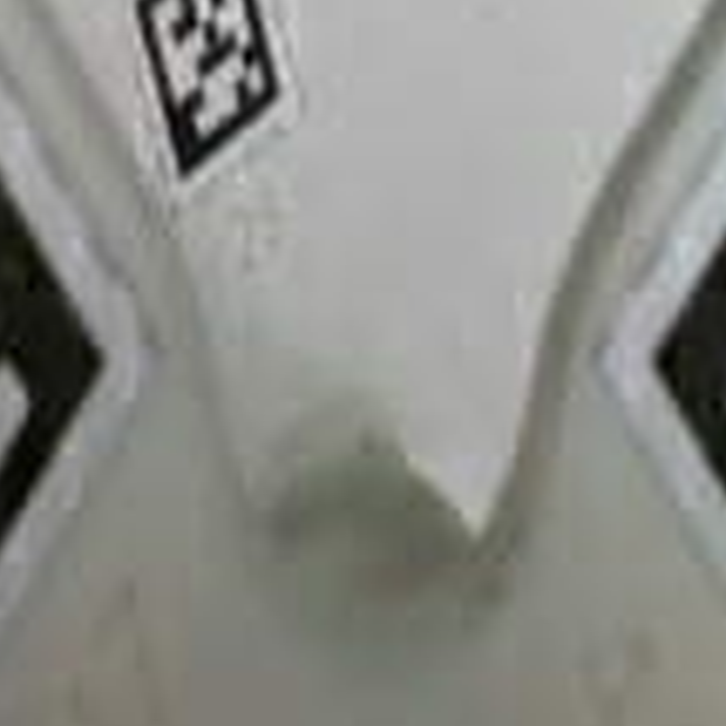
depth from camera for pixel <159, 546>
Answer:
6.9 cm
Assess if pixel <132, 50> is at a larger distance from the camera than pixel <50, 627>. Yes or no?
Answer:
Yes
Estimate the true distance between pixel <50, 627> and pixel <159, 546>.
Answer:
0.8 cm
